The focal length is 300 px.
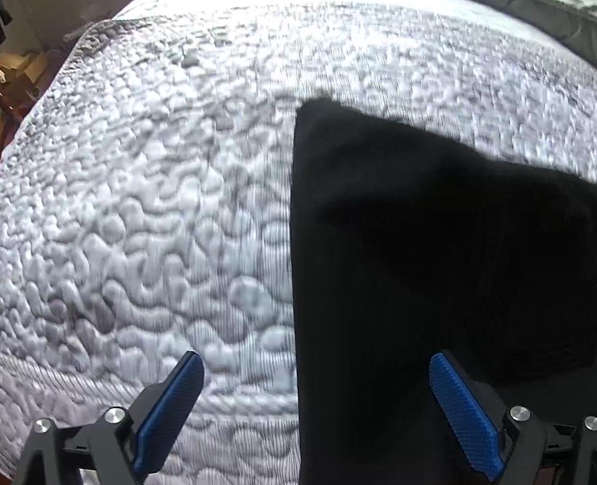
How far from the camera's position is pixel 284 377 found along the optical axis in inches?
6.24

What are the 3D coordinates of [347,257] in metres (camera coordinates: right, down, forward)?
(0.022, 0.006, 0.129)

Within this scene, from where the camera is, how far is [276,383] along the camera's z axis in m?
0.16

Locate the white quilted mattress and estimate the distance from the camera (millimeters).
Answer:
(149, 231), 194 millimeters

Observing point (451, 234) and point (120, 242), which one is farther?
point (120, 242)

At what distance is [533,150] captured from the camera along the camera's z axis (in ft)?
0.76

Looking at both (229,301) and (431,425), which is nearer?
(431,425)

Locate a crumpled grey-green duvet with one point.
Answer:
(582, 9)

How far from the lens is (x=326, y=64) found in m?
0.29

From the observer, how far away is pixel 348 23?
0.36 m

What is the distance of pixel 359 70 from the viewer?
284 millimetres

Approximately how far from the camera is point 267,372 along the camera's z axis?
6.30 inches

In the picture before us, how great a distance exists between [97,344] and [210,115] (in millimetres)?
210

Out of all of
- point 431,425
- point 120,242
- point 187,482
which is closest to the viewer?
point 431,425

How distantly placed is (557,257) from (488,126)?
0.19 m

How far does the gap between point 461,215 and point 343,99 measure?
18.4cm

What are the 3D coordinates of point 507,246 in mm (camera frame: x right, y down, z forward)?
(102, 0, 120)

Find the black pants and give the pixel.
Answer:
[437, 289]

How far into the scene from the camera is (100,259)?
7.34 inches

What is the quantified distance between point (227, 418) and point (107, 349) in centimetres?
9.8
